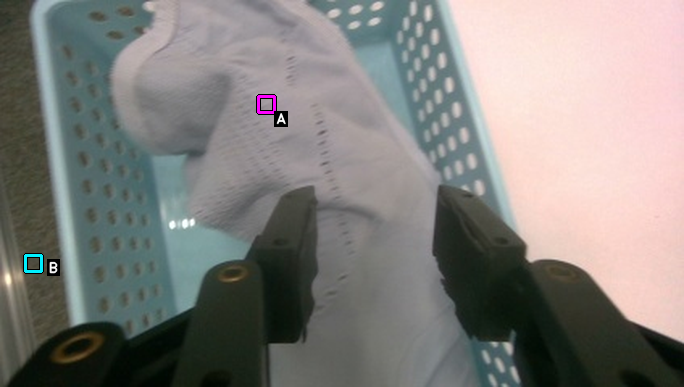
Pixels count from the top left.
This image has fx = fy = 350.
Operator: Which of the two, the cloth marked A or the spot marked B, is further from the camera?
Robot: The spot marked B, by depth.
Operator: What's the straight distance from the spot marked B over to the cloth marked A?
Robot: 104.9 cm or so.
